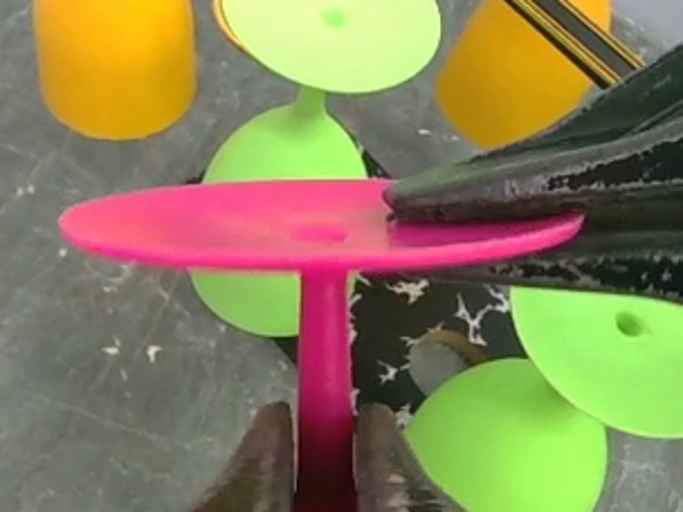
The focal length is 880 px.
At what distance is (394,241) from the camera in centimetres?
11.8

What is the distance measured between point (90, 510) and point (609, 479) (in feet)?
1.053

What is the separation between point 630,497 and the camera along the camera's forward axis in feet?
1.813

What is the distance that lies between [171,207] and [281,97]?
0.535 metres

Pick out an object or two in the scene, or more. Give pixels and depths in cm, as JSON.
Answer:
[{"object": "foot disc", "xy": [281, 223], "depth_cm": 12.8}]

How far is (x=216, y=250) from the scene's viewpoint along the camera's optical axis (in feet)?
0.359

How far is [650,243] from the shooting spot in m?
0.115

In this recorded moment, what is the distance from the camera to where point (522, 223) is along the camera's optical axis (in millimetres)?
122

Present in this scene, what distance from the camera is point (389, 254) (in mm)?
112

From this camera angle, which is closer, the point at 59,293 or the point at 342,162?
the point at 342,162

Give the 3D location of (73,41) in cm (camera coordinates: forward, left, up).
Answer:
(41.7, 12.6, 10.1)

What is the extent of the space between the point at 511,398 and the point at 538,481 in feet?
0.101

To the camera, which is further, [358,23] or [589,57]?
[589,57]

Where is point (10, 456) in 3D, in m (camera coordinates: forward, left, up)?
(0.491, 0.188, -0.114)

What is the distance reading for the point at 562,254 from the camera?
4.79 inches

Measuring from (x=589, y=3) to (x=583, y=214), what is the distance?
37.0 cm

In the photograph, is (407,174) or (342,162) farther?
(407,174)

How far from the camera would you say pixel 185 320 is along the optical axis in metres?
0.554
